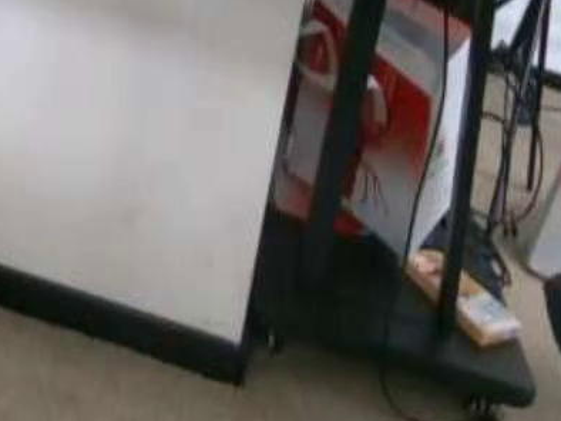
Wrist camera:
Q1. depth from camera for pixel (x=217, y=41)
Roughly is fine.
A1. Looks like 815 mm.

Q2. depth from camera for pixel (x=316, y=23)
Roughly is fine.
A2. Looks like 1042 mm.

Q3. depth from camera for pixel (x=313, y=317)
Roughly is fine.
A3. Looks like 989 mm.

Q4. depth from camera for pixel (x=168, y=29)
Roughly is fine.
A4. Looks like 811 mm.

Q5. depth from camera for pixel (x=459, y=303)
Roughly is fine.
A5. Looks like 1077 mm.

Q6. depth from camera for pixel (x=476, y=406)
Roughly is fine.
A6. Looks like 1061 mm.

